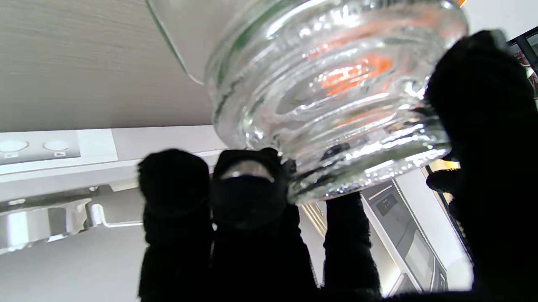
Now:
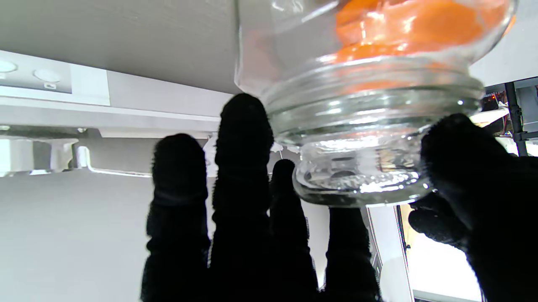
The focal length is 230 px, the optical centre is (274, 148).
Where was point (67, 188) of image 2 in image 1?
[84, 249]
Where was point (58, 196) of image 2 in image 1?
[76, 259]
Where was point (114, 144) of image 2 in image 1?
[126, 196]
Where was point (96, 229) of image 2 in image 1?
[118, 287]
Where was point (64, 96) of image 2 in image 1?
[73, 160]
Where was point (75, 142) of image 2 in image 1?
[88, 202]
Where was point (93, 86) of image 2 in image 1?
[100, 145]
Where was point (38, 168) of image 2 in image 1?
[55, 234]
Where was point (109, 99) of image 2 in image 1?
[117, 154]
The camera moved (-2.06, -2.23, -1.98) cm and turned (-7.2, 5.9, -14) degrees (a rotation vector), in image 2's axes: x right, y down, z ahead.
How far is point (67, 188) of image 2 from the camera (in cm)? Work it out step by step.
Match in image 1: (84, 249)
Lens distortion: small
Without the rotation = (84, 249) rotated by (7.2, -5.9, 14) degrees = (31, 171)
Disparity in x = 31 − 67 = -36 px
Pixels from centre = 31 − 274 = -243 px
Depth = (focal length × move right − pixels from centre × move ahead) / disparity = (230 × (-2.06) − (-243) × (-1.98)) / (-36) = (-473.8 − 481.14) / (-36) = -954.94 / (-36) = 26.5 cm
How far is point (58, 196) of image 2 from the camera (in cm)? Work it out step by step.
Match in image 1: (76, 259)
Lens distortion: small
Without the rotation = (76, 259) rotated by (7.2, -5.9, 14) degrees = (20, 179)
Disparity in x = 20 − 58 = -38 px
Pixels from centre = 20 − 274 = -254 px
Depth = (focal length × move right − pixels from centre × move ahead) / disparity = (230 × (-2.06) − (-254) × (-1.98)) / (-38) = (-473.8 − 502.92) / (-38) = -976.72 / (-38) = 25.7 cm
